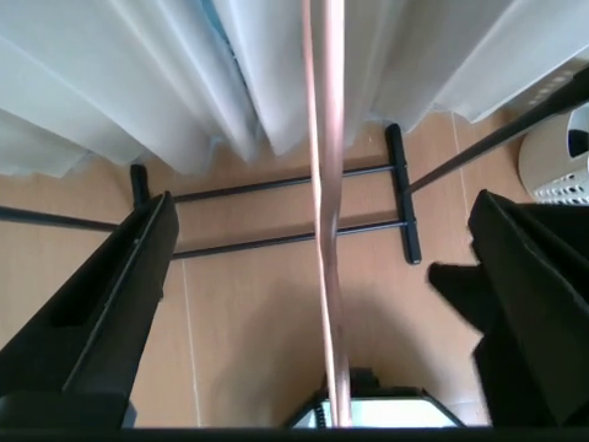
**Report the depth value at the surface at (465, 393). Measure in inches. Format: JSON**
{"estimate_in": 43.7}

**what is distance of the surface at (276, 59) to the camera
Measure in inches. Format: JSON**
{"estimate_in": 25.0}

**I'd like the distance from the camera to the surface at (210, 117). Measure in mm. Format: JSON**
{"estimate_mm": 958}

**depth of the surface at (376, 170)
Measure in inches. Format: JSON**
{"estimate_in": 45.9}

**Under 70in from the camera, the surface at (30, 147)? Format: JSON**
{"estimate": true}

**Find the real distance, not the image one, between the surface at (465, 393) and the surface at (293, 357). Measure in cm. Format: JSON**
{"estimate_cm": 48.6}

